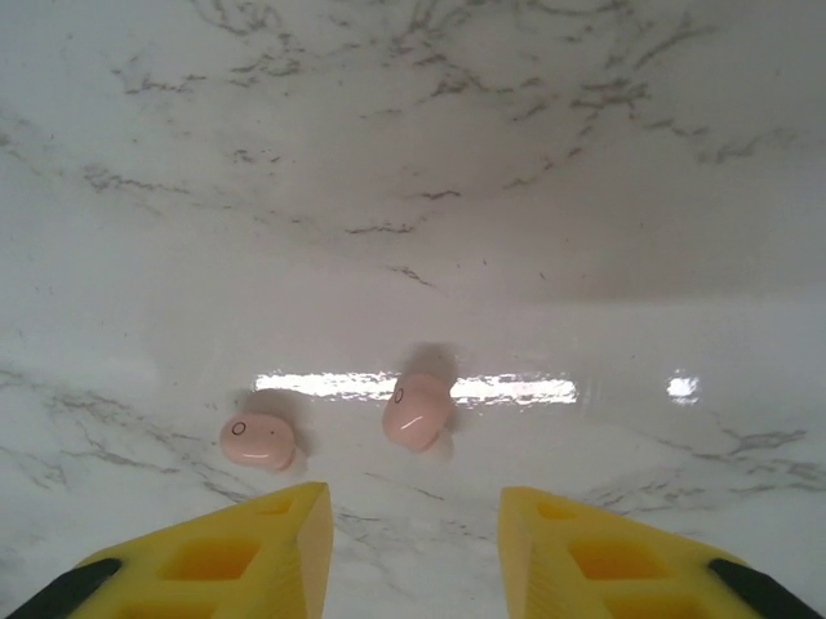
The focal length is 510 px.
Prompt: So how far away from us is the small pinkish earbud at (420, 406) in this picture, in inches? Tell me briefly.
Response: The small pinkish earbud at (420, 406) appears at a camera distance of 5.3 inches.

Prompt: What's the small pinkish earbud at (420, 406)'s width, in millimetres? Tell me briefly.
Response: To grasp the small pinkish earbud at (420, 406), the gripper must open about 18 millimetres.

